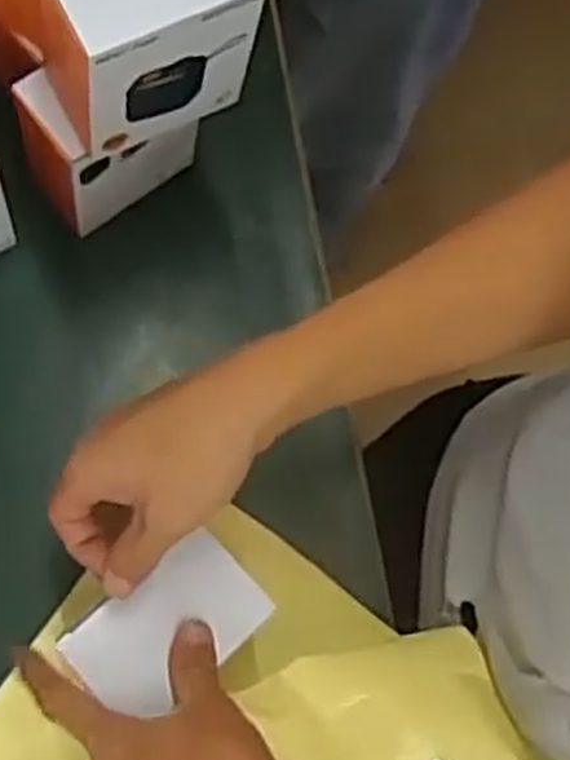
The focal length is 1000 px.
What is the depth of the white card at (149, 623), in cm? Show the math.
Endpoints: (91, 695), (239, 563)
Actual size: about 9.9 cm
Apparent size = sqrt((239 - 91)^2 + (695 - 563)^2) = 198 px
Distance from the camera = focal length * actual size / apparent size = 1000 * 9.9 / 198 = 50.0 cm
